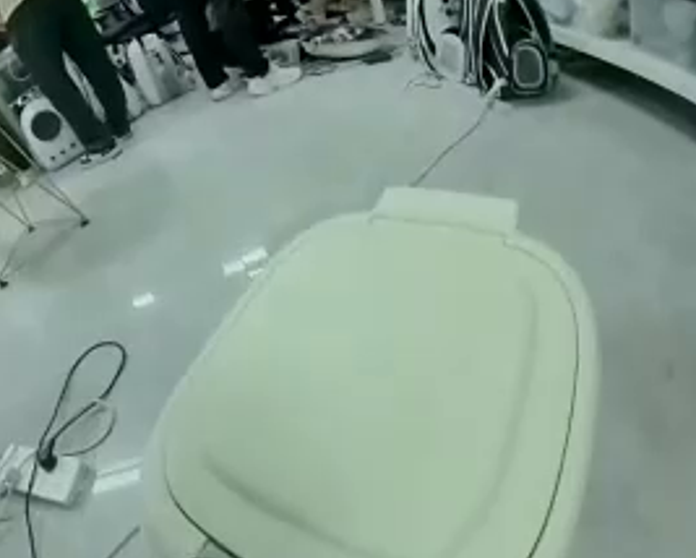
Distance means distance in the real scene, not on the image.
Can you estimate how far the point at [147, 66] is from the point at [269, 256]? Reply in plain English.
As the crow flies, the point at [269, 256] to the point at [147, 66] is 1.98 m.

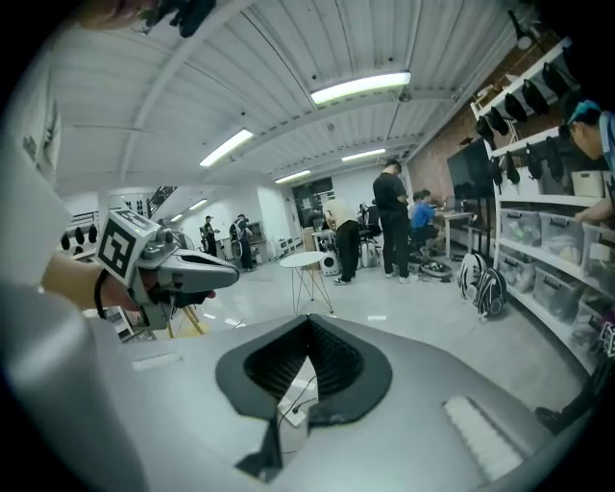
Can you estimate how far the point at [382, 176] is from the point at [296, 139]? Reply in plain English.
As the crow flies, the point at [296, 139] to the point at [382, 176] is 2.39 m.

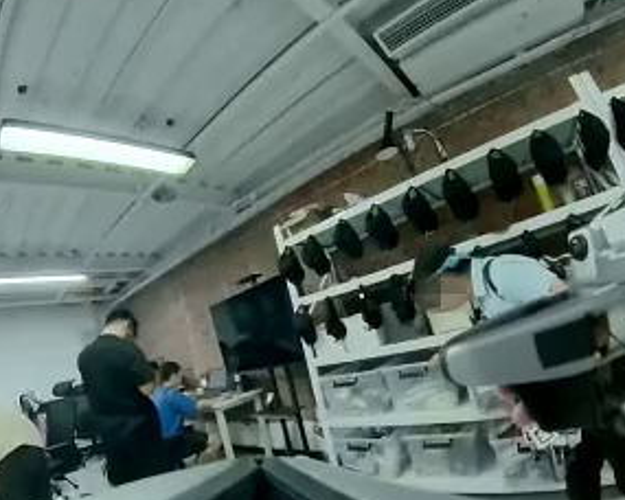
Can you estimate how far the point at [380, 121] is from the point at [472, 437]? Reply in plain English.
As the crow flies, the point at [472, 437] to the point at [380, 121] is 2.17 m.

